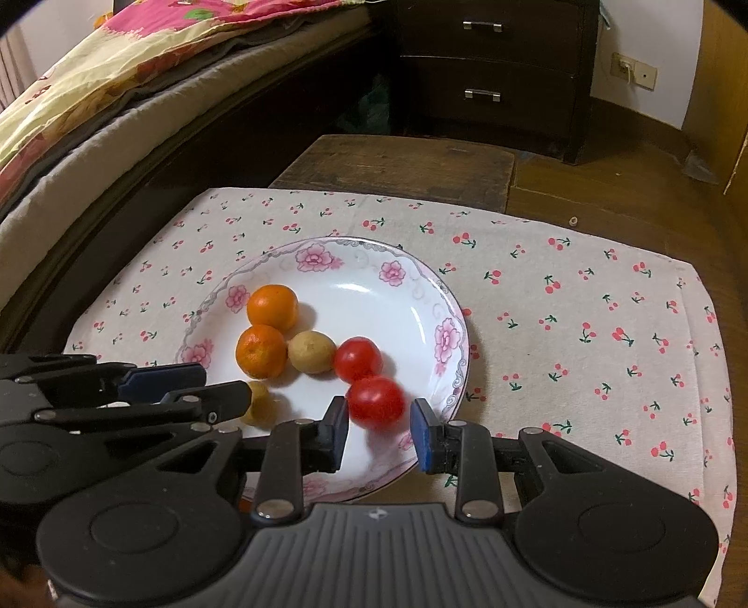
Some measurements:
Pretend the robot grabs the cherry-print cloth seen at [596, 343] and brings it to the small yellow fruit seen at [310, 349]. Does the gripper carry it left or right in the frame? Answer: left
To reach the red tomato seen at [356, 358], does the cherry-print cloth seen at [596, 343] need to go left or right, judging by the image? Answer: left
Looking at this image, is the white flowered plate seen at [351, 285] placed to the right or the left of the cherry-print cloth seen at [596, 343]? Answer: left
